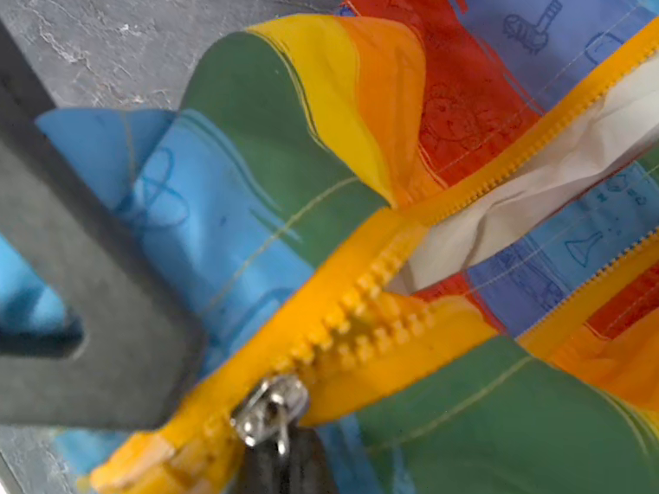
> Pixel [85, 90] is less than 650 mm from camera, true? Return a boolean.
true
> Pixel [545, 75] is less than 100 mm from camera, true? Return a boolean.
false
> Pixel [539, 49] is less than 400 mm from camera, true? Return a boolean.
true
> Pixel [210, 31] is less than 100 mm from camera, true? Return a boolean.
false
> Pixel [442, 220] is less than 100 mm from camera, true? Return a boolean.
false
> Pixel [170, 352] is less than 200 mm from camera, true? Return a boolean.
true
